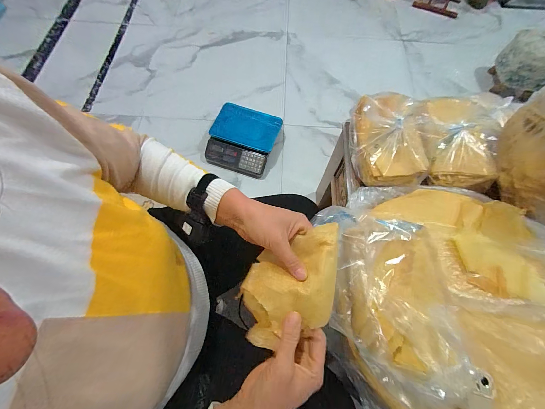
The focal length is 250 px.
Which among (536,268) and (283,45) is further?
(283,45)

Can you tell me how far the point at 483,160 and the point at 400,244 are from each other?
1.261 feet

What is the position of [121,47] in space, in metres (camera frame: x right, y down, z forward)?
(-1.012, -1.049, 1.670)

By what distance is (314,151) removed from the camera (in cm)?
139.3

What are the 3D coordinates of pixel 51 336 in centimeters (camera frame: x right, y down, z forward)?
(-18.4, 11.0, 20.8)

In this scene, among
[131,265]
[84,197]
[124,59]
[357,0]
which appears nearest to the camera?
[84,197]

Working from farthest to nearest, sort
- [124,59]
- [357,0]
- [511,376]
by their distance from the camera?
[357,0] → [124,59] → [511,376]

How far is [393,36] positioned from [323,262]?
210.8 cm

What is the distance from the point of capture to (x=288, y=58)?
1.609 m

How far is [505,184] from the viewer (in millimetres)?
652

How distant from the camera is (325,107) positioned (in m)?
1.485

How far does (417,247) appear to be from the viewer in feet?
1.631

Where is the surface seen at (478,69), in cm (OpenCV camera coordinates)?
(135.4, -89.1, 164.1)

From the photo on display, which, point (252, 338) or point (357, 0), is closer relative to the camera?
point (252, 338)

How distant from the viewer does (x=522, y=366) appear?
19.35 inches

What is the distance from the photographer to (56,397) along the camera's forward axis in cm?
20.2

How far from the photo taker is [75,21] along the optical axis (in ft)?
6.036

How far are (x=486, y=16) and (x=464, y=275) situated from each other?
2.322 metres

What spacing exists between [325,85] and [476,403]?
1.556 metres

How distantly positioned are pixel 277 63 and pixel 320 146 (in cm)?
65.2

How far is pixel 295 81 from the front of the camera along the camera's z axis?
1547mm

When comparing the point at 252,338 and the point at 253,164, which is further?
the point at 253,164

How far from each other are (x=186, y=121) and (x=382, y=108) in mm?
1133
